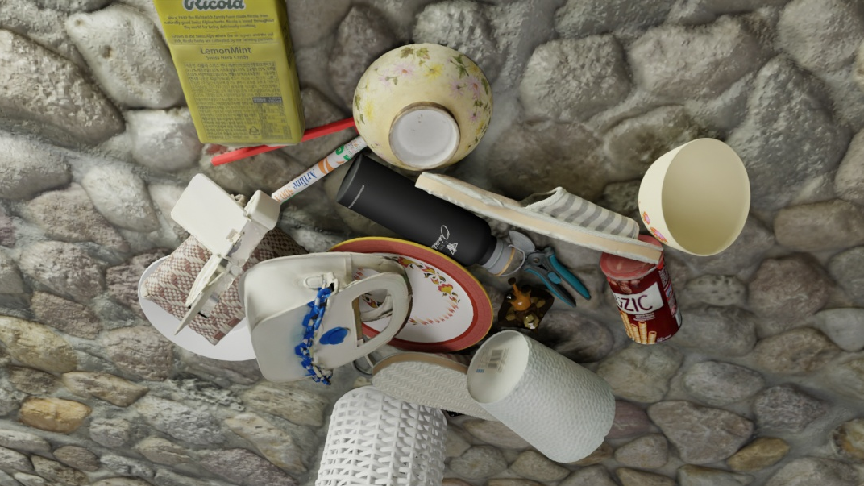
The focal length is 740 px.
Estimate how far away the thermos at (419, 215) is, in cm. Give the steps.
Edges: (345, 175), (518, 269)
True span across the line of sight ≈ 22.6 cm
Apparent span = √((518 - 345)² + (269 - 175)²) = 197 px
Depth = focal length × true span / apparent span = 740 × 22.6 / 197 = 84.9 cm
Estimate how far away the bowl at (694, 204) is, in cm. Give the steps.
Edges: (701, 138), (701, 256)
True span across the line of sight ≈ 12.4 cm
Apparent span = 256 - 138 = 118 px
Depth = focal length × true span / apparent span = 740 × 12.4 / 118 = 77.8 cm
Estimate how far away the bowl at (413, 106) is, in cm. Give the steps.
Edges: (352, 106), (492, 106)
True span across the line of sight ≈ 14.3 cm
Apparent span = 492 - 352 = 140 px
Depth = focal length × true span / apparent span = 740 × 14.3 / 140 = 75.6 cm
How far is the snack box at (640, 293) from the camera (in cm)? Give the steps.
Edges: (619, 256), (649, 344)
True span across the line of sight ≈ 11.1 cm
Apparent span = √((649 - 619)² + (344 - 256)²) = 93 px
Depth = focal length × true span / apparent span = 740 × 11.1 / 93 = 88.3 cm
